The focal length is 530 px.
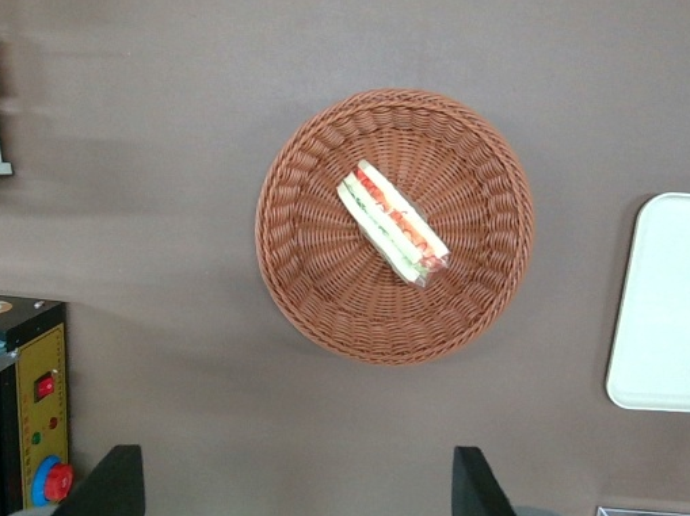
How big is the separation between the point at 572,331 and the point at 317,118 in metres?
0.392

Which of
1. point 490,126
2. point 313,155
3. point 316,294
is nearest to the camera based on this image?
point 490,126

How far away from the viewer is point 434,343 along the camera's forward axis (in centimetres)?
58.9

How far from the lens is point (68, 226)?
614 mm

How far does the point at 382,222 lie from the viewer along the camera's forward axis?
1.705 feet

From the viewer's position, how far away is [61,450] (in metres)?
0.633

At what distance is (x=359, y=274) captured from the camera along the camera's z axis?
609mm

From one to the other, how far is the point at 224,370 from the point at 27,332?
0.219 metres

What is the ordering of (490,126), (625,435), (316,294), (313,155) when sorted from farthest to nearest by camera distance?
(625,435) > (316,294) > (313,155) > (490,126)

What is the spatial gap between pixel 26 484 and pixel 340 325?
0.385 meters

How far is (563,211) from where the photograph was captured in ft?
1.993

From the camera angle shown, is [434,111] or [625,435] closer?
[434,111]

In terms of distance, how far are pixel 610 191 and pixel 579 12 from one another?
195 millimetres

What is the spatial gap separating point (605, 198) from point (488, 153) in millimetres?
164

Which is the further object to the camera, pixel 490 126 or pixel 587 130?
pixel 587 130

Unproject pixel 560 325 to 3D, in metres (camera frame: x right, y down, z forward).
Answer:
(0.260, 0.082, 0.632)

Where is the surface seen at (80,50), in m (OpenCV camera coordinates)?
(-0.288, -0.225, 0.580)

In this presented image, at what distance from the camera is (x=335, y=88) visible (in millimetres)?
585

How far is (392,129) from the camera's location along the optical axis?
1.895 ft

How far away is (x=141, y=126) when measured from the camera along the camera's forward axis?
0.594m

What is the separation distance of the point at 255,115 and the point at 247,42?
7.6 centimetres

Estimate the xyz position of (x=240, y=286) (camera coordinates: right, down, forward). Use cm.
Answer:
(-12.5, 3.5, 62.6)

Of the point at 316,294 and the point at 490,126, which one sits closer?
the point at 490,126
